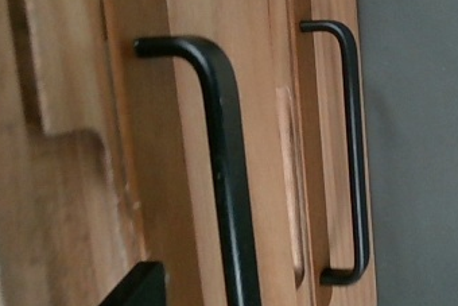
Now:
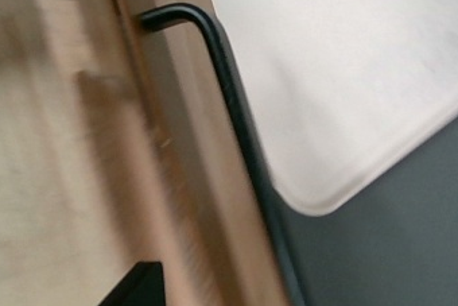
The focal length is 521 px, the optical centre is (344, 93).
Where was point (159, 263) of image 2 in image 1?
on the gripper
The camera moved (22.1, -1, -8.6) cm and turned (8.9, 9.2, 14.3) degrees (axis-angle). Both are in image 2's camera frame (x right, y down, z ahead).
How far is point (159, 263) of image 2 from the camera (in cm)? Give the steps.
Same point in image 1: it moves with the camera, so can't triangulate
Estimated depth ≈ 14.0 cm
